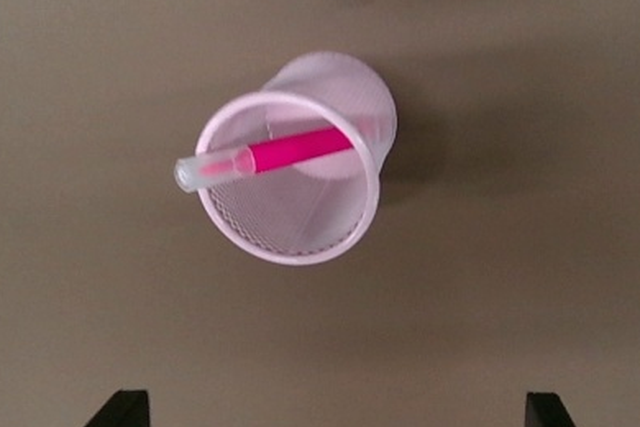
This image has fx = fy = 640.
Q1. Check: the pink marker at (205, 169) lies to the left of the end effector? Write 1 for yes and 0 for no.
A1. 1

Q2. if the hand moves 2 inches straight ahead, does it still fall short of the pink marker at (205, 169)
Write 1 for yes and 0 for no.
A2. 1

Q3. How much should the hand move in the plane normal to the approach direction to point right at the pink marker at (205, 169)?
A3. 2.7 inches left / 1.9 inches up

